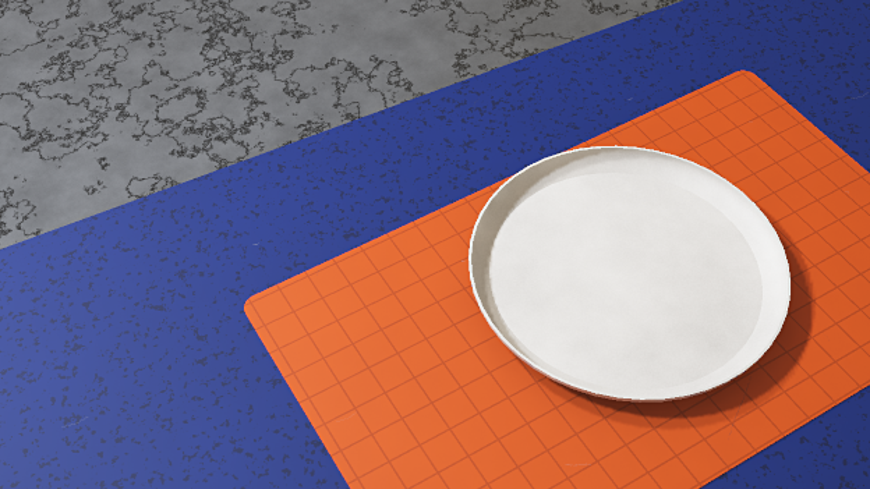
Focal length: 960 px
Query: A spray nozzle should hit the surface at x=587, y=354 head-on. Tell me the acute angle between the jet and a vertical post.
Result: 0 degrees.
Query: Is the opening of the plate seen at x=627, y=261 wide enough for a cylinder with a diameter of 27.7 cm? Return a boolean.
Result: False
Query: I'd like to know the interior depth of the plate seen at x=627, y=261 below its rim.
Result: 1.0 cm.
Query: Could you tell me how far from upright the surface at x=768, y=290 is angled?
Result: 64 degrees.
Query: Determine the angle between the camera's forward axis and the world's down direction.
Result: 39 degrees.
